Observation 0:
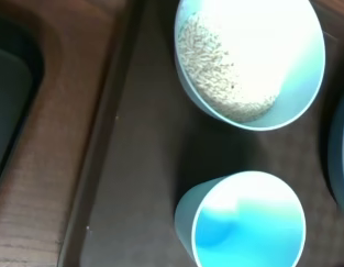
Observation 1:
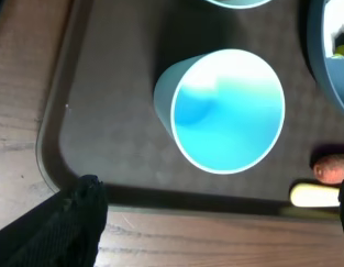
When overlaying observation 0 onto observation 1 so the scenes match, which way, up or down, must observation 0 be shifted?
Up
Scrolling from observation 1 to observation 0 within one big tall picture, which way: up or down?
Up
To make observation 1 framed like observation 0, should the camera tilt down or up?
Up
